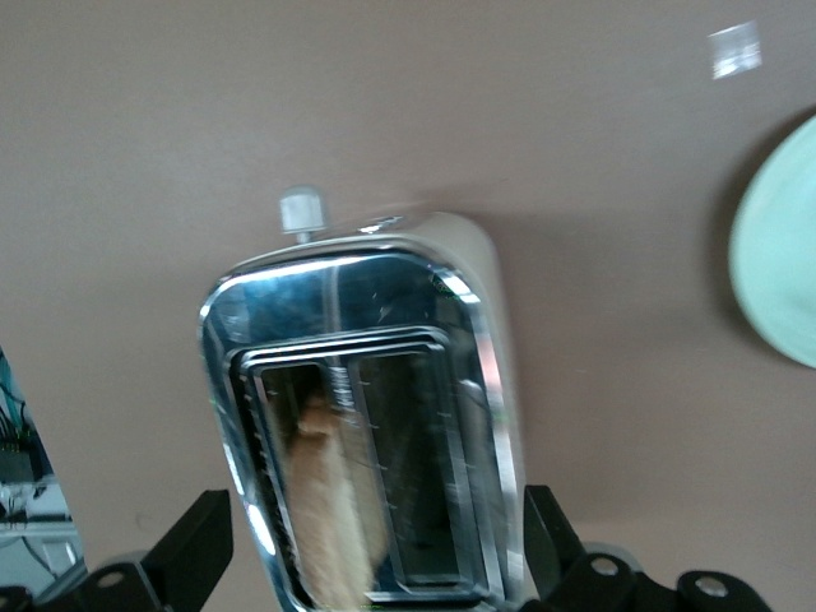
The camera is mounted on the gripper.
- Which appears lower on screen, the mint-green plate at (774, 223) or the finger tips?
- the finger tips
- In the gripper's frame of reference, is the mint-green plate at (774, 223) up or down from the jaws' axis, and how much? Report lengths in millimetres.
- up by 107 mm
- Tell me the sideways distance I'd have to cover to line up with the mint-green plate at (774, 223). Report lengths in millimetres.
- right by 263 mm
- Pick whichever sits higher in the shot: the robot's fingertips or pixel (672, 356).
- pixel (672, 356)
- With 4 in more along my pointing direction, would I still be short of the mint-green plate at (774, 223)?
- yes
